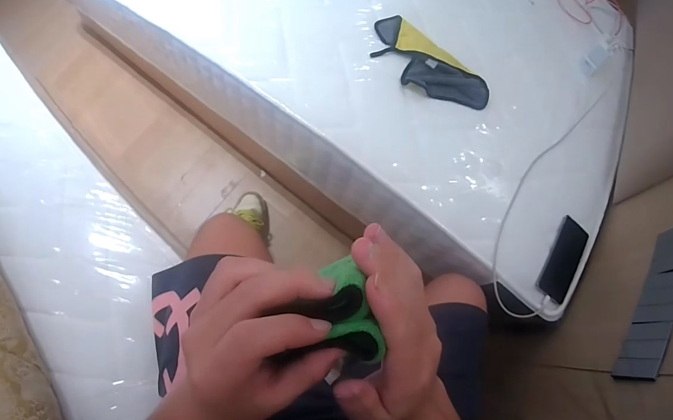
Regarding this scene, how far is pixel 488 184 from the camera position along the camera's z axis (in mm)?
647

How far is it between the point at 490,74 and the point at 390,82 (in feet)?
0.795

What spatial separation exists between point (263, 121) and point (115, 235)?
1.250 feet

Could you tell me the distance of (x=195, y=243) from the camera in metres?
0.537

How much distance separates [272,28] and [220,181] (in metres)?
0.577

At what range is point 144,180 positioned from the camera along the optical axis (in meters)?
1.120

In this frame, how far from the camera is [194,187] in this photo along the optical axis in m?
1.125

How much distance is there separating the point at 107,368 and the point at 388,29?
0.856 metres

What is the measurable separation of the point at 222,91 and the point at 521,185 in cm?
66.8

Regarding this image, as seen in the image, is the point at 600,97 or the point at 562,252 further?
the point at 600,97

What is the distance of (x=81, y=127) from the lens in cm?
115.1

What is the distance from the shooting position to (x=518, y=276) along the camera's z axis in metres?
0.603

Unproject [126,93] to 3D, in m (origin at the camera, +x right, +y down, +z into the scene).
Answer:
(-0.826, -0.458, 1.215)

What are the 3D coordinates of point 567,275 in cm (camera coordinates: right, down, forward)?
(46.5, 13.6, 62.0)

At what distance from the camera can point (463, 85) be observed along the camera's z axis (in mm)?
676

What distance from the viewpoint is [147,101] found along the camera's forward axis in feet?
3.964

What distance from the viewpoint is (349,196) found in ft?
2.502

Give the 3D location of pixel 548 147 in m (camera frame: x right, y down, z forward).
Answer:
(0.463, -0.129, 0.690)

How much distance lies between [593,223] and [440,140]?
1.326ft
